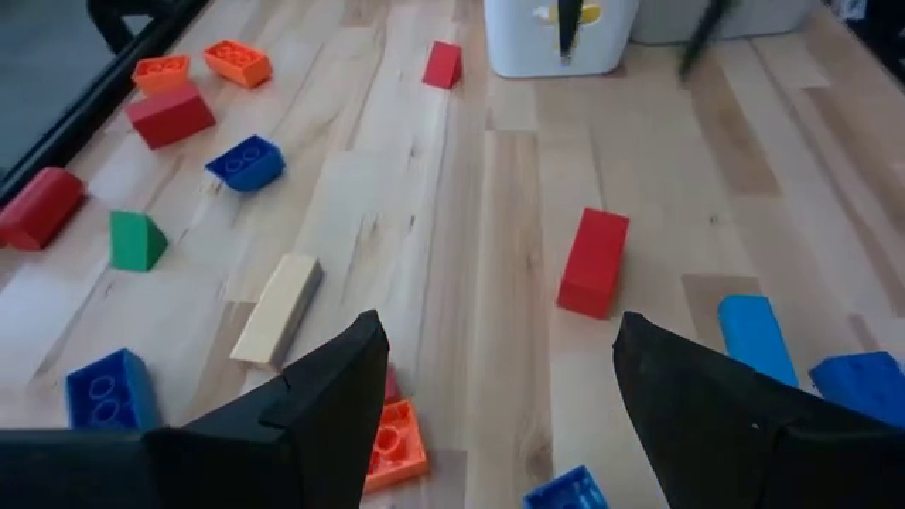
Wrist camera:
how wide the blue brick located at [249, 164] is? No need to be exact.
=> ~5 cm
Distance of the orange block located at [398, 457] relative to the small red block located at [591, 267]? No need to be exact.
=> ~15 cm
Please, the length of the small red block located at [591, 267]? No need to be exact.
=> ~6 cm
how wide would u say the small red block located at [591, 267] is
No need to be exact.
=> ~3 cm
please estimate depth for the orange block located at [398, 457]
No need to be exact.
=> ~22 cm
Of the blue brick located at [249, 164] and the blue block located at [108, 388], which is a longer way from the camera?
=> the blue brick
